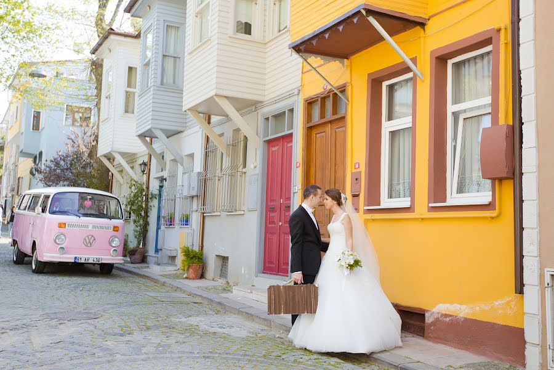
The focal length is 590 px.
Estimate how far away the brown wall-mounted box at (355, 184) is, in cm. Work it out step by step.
Edges: (356, 170), (355, 195)
Real size ≈ 37.9 cm
Size in the image = √((356 - 355)² + (195 - 170)²) = 25 px
Distance = focal length · real size / size in the image = 590 · 37.9 / 25 = 894.4 cm
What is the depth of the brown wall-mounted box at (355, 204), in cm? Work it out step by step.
Edges: (358, 196), (357, 212)
Real size ≈ 24.7 cm
Size in the image = √((358 - 357)² + (212 - 196)²) = 16 px
Distance = focal length · real size / size in the image = 590 · 24.7 / 16 = 910.8 cm
